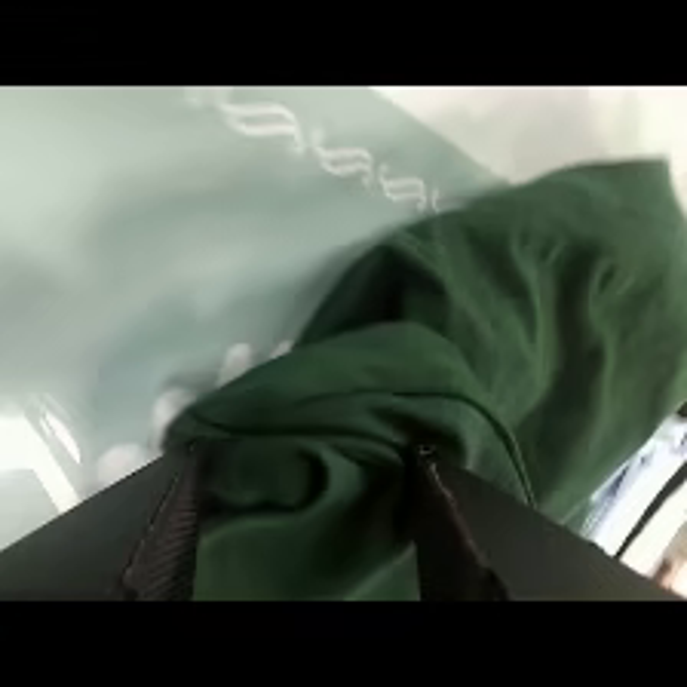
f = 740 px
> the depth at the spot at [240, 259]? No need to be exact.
The depth is 8 inches.
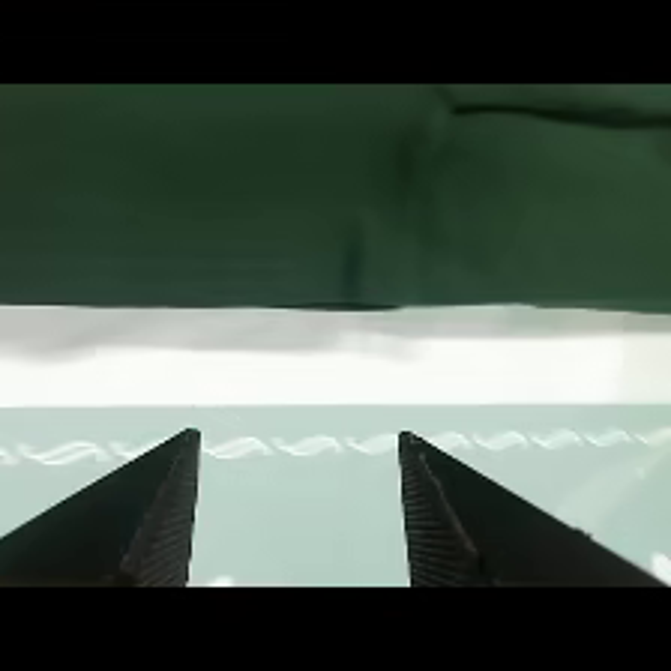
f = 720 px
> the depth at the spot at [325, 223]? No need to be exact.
The depth is 12 inches.
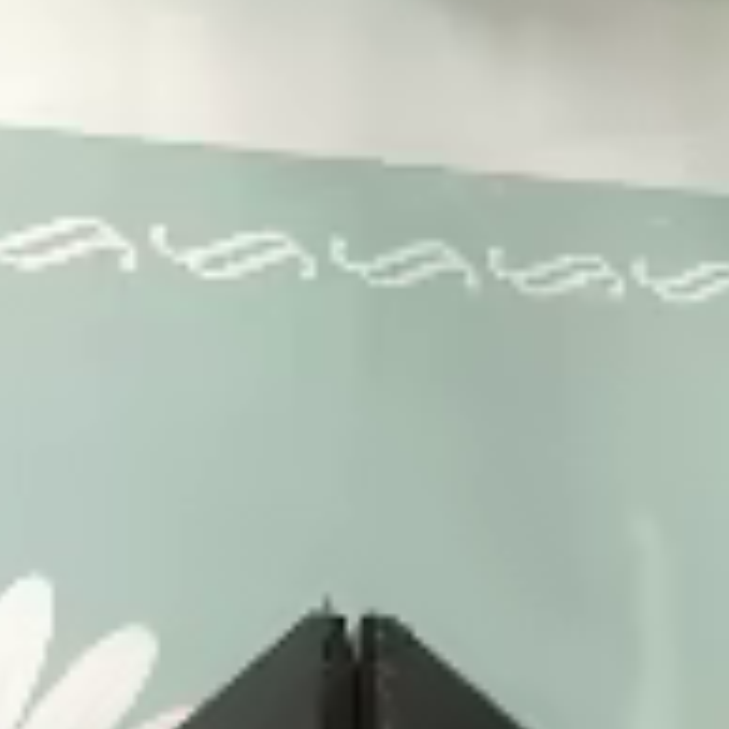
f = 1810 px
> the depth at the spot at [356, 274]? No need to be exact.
The depth is 13 inches.
